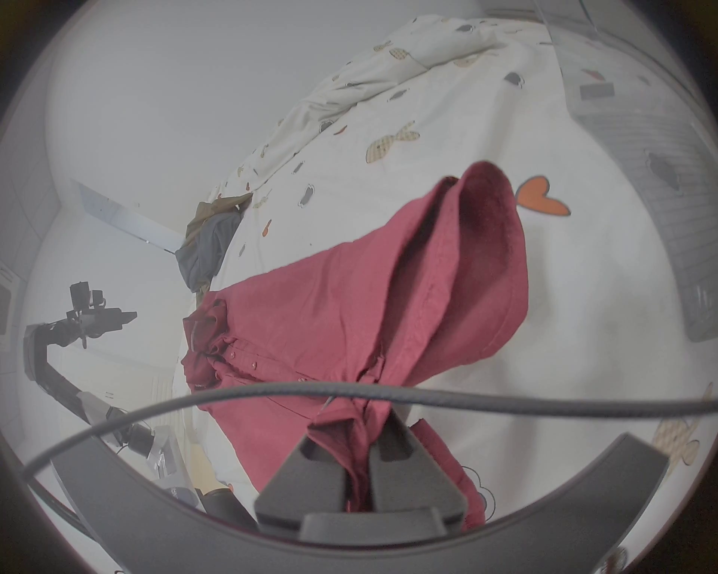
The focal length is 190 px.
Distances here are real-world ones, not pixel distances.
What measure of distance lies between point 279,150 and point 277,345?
2.141ft

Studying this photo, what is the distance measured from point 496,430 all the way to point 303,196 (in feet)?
1.251

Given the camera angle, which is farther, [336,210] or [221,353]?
[221,353]

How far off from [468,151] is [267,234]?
369mm

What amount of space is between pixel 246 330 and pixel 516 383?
0.960 ft

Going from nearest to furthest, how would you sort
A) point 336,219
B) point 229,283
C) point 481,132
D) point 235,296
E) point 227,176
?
point 481,132 < point 336,219 < point 235,296 < point 229,283 < point 227,176

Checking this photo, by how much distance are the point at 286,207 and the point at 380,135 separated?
0.726 feet

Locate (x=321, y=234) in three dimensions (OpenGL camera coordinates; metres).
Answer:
(-0.046, 0.067, -0.235)

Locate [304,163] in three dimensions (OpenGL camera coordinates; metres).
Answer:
(-0.128, 0.297, -0.406)

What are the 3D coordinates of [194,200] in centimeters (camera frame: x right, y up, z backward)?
(-141.5, 75.4, -127.9)

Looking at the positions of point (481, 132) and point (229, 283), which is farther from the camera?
point (229, 283)

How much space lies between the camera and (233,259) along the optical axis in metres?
0.493

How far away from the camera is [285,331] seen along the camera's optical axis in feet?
0.613

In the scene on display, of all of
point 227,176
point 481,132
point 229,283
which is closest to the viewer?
point 481,132

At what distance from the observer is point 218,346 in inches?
12.03

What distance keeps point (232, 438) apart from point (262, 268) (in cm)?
26.7

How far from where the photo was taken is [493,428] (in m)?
0.074

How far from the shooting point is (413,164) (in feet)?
0.572

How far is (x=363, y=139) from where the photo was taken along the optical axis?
0.866ft

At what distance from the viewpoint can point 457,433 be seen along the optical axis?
8.4 centimetres

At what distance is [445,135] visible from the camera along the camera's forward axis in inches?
6.22

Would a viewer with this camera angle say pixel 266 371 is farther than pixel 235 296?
No

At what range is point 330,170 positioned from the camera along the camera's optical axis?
0.952 ft
